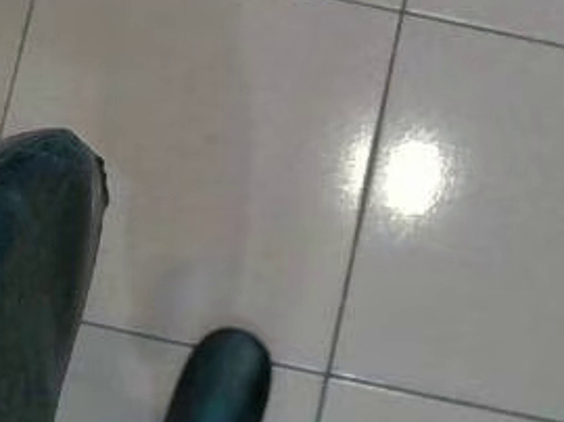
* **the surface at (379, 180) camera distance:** 0.682 m
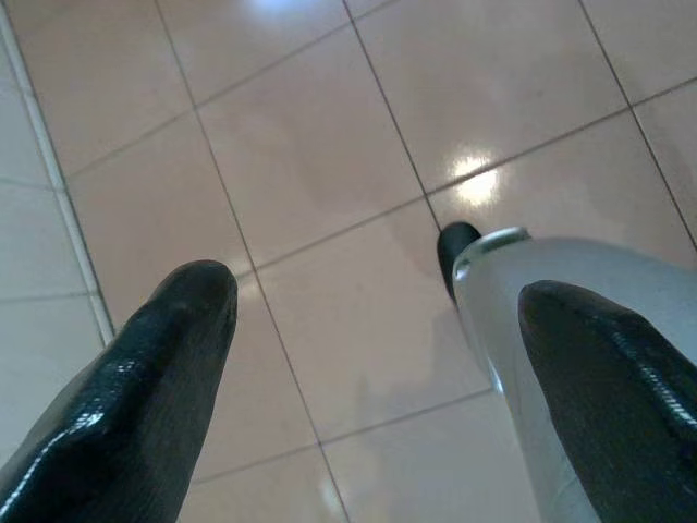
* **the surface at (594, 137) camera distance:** 0.592 m
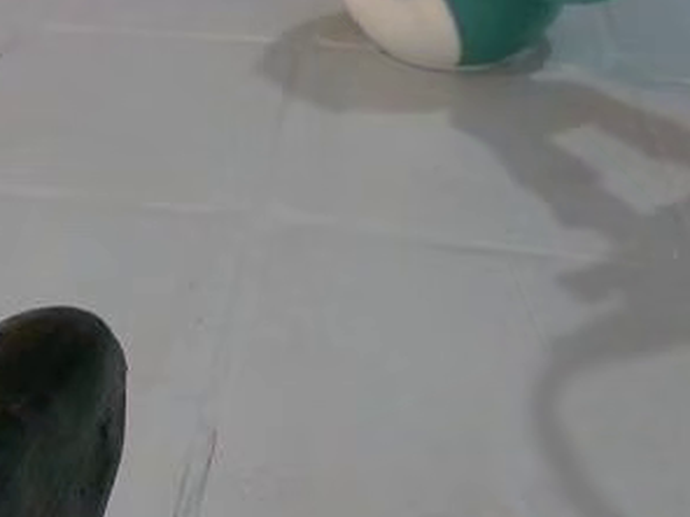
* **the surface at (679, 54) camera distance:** 0.325 m
